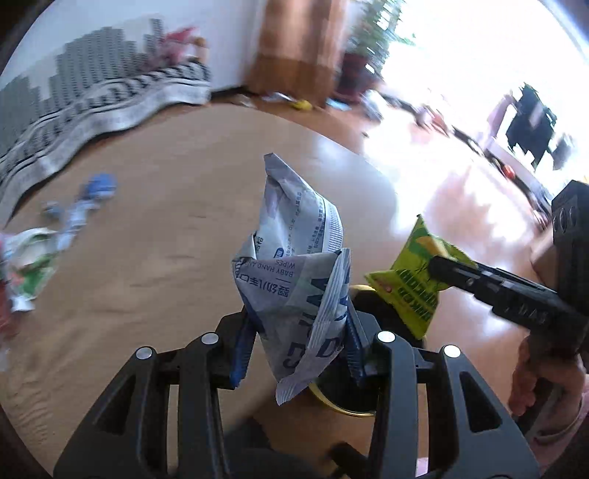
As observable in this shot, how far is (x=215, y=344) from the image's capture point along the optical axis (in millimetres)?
73

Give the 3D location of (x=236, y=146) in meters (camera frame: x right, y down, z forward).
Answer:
(-0.096, -0.153, 0.342)

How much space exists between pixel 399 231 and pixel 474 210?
1.497 metres

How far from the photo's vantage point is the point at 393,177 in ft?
4.060

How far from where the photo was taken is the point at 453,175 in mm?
1497

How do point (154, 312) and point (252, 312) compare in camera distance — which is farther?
point (154, 312)

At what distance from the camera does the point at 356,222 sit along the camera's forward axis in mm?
257

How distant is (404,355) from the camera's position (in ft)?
0.211

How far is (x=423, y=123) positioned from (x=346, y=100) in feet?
3.521

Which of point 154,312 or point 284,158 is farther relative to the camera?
point 284,158

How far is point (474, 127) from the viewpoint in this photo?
2.085 metres

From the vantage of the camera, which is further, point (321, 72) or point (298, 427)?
point (321, 72)

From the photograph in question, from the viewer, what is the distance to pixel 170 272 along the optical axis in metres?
0.185

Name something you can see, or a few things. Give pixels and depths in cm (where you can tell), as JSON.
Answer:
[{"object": "white-green wrapper", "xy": [30, 258]}, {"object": "round wooden tabletop", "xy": [166, 206], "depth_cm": 23.8}, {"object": "blue crumpled wrapper", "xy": [97, 186]}, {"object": "crumpled white wipes packet", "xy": [295, 272], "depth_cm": 8.4}]

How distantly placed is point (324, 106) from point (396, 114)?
3.824ft

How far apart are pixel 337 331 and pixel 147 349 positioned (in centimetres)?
7.7

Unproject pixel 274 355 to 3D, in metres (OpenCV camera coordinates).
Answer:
(-0.009, 0.053, 0.095)

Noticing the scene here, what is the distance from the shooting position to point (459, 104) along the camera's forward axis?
1980 mm
